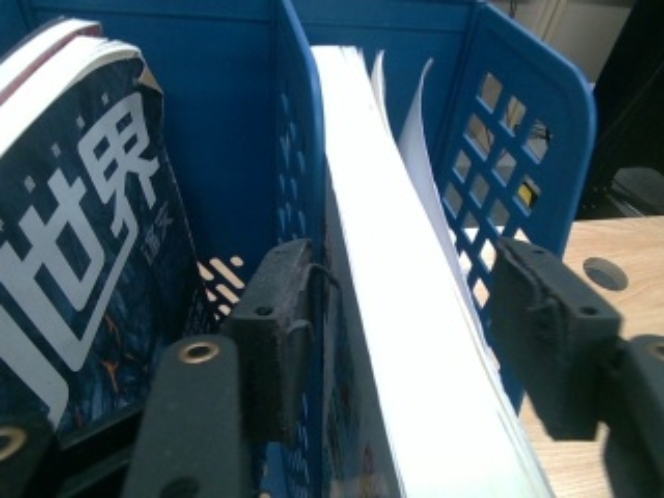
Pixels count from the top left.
| point-to-point distance the surface at (x=140, y=382)–the surface at (x=465, y=233) | 5.8 inches |
| depth to the dark-covered magazine at (x=52, y=258) | 4.3 inches |
| the surface at (x=140, y=382) depth | 5.9 inches |
| which nearer the surface at (x=181, y=185) vs the surface at (x=592, y=25) | The surface at (x=181, y=185) |
| the surface at (x=523, y=121) minus the surface at (x=23, y=355) depth | 2.4 inches |
| 3D distance between the surface at (x=181, y=185) and the dark-covered magazine at (x=52, y=258) | 4.0 inches |
| the surface at (x=465, y=233) vs the surface at (x=586, y=23) nearer | The surface at (x=465, y=233) |
